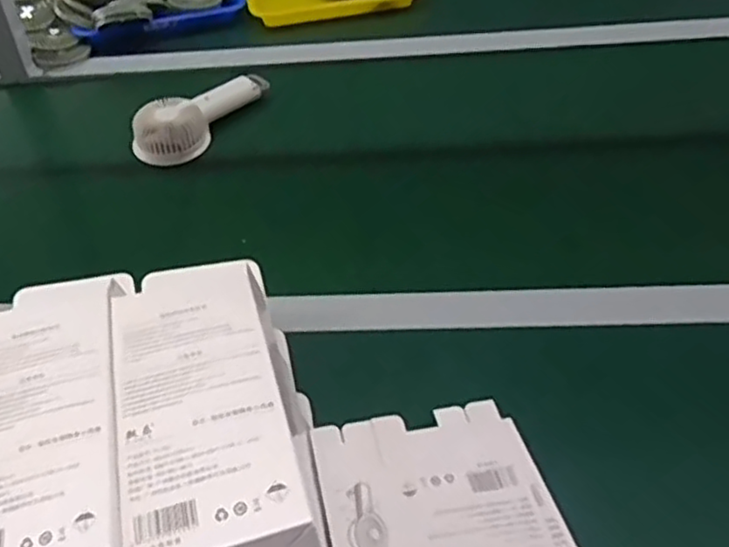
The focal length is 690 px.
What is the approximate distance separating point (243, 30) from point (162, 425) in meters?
0.722

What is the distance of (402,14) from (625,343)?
1.926ft

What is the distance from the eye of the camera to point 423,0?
38.97 inches

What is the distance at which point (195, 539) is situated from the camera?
0.329 m

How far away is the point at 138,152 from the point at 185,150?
0.179 ft

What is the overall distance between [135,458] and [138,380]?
0.052 metres

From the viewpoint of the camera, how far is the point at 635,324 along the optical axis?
615 millimetres

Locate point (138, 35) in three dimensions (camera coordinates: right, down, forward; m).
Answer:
(-0.321, -0.335, 0.921)

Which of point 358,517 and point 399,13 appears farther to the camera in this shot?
point 399,13

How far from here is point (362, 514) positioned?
1.543 feet

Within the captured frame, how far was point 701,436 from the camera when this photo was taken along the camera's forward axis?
584 mm

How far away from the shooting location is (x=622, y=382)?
605mm

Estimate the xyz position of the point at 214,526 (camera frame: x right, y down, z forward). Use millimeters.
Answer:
(-75, 123, 332)

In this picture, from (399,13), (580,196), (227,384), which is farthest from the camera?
(399,13)

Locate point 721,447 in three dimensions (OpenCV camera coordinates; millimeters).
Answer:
(265, 132, 579)

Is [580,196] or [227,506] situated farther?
[580,196]

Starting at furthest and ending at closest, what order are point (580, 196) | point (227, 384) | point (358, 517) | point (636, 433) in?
point (580, 196) → point (636, 433) → point (358, 517) → point (227, 384)

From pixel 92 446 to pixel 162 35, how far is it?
72.9 cm

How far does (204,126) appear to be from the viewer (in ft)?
2.572

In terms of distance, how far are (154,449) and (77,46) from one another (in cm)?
72.9

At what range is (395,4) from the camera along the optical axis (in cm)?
98.2

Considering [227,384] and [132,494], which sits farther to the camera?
[227,384]

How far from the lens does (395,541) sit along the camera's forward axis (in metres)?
0.459
